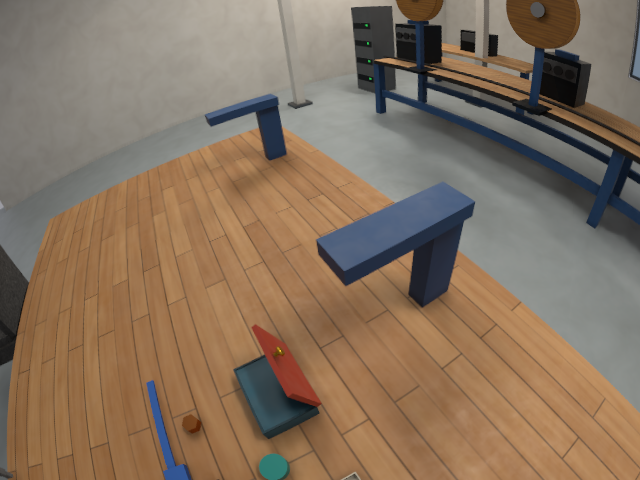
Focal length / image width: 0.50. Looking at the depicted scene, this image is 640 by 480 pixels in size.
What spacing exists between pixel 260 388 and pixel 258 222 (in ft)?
2.24

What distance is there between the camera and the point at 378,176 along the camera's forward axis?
9.317ft

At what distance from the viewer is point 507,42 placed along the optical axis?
5245mm

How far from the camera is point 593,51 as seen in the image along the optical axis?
11.969ft

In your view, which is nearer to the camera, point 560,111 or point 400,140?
point 560,111

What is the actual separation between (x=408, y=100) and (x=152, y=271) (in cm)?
345.9

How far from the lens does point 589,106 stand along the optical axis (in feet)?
6.99

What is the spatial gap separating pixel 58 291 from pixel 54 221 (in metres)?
0.78

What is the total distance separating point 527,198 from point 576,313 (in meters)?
1.21

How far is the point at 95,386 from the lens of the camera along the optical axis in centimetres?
71.9

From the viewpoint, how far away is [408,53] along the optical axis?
331.9 centimetres

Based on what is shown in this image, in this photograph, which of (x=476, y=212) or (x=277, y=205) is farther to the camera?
(x=476, y=212)

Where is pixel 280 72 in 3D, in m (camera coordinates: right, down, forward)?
(-0.734, -3.114, 5.419)

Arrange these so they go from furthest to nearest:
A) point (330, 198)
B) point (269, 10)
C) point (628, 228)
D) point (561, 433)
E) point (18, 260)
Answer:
point (269, 10) → point (18, 260) → point (628, 228) → point (330, 198) → point (561, 433)

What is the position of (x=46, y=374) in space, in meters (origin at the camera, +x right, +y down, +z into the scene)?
(-0.919, 0.452, 0.741)

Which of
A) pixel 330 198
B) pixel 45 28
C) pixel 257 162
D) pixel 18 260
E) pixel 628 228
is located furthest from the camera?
pixel 45 28

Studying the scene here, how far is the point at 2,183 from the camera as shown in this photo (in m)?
3.65

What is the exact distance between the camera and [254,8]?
176.34 inches

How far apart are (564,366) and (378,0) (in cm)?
713.1

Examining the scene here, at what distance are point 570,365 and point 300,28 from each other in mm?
6228

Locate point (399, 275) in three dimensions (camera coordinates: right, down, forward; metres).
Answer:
(0.235, 0.105, 0.930)

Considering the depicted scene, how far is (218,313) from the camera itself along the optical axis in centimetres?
89.9
